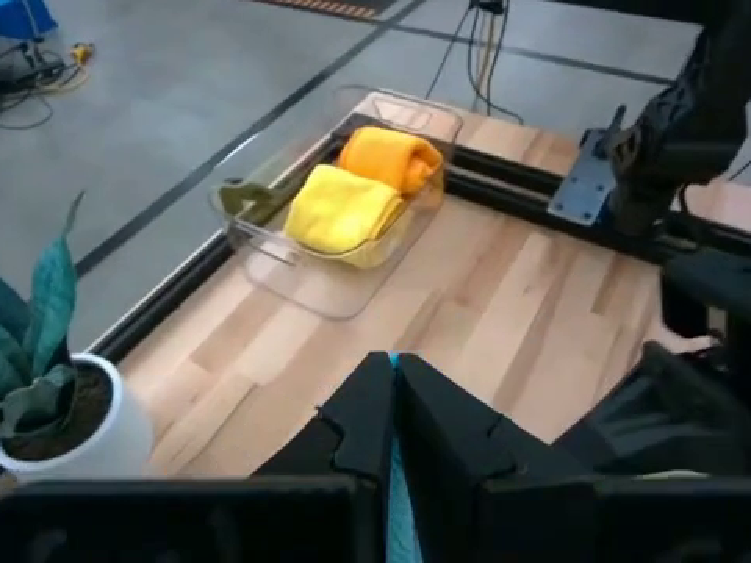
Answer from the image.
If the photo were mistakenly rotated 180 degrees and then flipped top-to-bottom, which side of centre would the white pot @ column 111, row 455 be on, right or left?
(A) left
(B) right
B
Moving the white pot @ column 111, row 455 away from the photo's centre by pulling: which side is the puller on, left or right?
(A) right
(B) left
B
